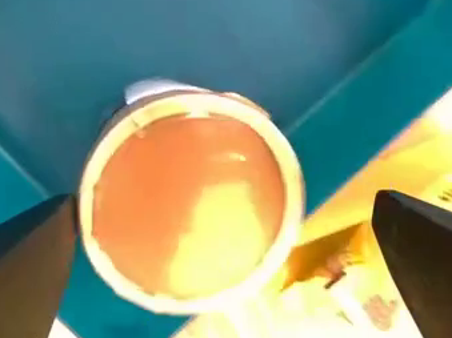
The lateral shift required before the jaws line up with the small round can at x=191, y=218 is 1.2 centimetres left.
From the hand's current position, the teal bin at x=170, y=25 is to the left.
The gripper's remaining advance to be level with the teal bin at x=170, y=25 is 12.3 centimetres.
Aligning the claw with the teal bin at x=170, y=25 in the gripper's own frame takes 2.3 centimetres left and 3.4 centimetres up.
